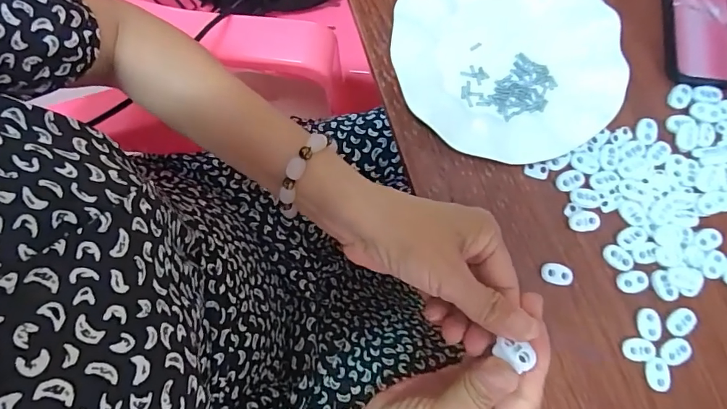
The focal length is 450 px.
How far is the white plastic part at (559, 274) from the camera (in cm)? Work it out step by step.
Edge pixels: (540, 274), (573, 274)
Actual span ≈ 2.6 cm
Span in pixels = 573 - 540 = 33 px
Distance from the camera = focal length × actual span / span in pixels = 450 × 2.6 / 33 = 35.5 cm
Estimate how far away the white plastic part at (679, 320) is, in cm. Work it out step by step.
Edge pixels: (665, 322), (697, 322)
Actual span ≈ 2.4 cm
Span in pixels = 697 - 665 = 32 px
Distance from the camera = focal length × actual span / span in pixels = 450 × 2.4 / 32 = 33.8 cm
